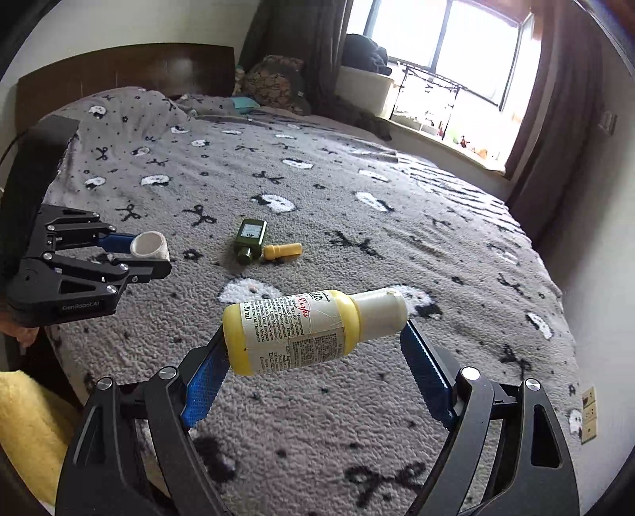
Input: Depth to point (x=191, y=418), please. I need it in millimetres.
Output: 61
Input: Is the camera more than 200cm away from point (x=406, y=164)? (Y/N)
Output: N
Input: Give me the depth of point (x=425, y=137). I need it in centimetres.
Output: 134.2
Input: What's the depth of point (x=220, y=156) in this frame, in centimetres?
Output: 62.9
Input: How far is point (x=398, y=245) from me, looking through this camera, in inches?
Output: 17.4
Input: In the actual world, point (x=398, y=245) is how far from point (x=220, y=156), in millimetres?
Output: 547
